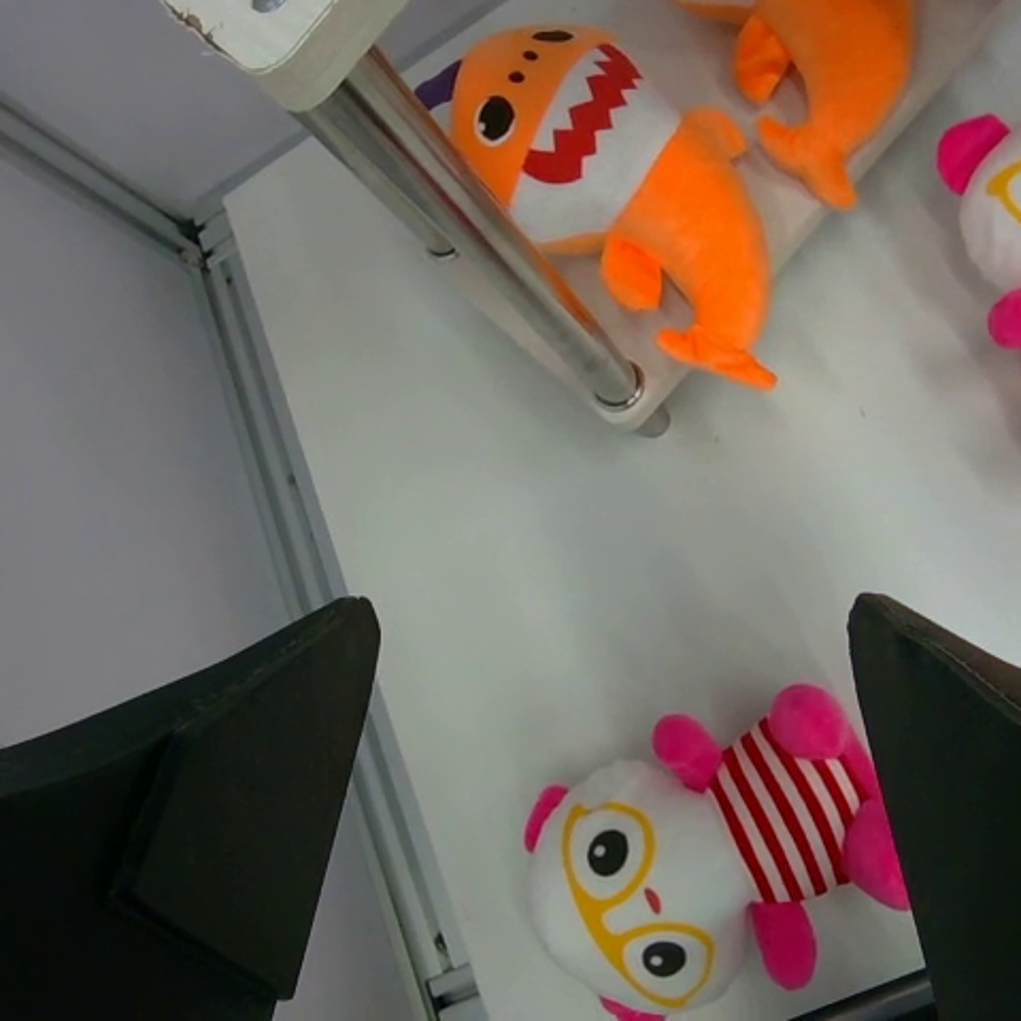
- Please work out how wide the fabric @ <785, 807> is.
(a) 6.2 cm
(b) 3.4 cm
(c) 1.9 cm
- (a) 6.2 cm
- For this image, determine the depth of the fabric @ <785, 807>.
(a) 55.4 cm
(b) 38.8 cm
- (b) 38.8 cm
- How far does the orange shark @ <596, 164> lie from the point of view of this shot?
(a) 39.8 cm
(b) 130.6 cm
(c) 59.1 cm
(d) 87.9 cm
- (a) 39.8 cm
